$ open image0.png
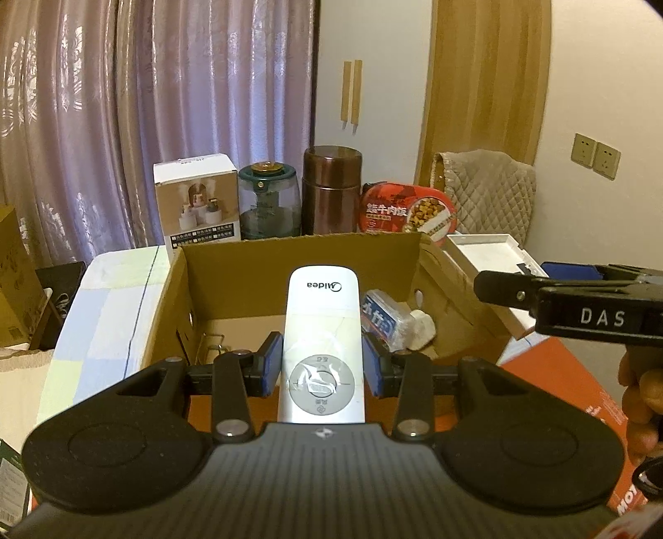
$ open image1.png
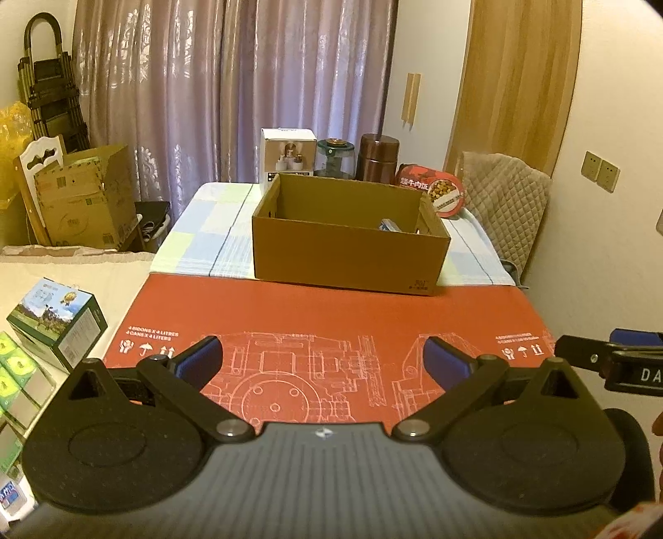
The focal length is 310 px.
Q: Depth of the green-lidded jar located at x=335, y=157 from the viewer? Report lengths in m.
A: 0.772
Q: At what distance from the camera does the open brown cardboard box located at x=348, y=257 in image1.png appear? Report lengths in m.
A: 0.519
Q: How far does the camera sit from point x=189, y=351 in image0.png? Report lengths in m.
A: 0.334
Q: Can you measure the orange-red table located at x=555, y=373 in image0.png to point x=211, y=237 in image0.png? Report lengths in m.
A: 0.595
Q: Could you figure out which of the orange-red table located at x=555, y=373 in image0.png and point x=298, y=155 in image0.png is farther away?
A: point x=298, y=155 in image0.png
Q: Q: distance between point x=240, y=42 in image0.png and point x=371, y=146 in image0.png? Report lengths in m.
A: 0.762
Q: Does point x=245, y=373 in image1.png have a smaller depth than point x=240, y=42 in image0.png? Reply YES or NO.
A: YES
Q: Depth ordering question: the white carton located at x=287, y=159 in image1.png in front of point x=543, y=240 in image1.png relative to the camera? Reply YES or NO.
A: YES
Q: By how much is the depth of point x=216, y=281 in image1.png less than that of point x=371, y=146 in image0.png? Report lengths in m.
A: 0.332
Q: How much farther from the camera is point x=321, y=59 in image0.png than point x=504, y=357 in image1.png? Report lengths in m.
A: 0.662
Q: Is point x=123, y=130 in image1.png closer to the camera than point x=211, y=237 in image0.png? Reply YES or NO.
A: NO
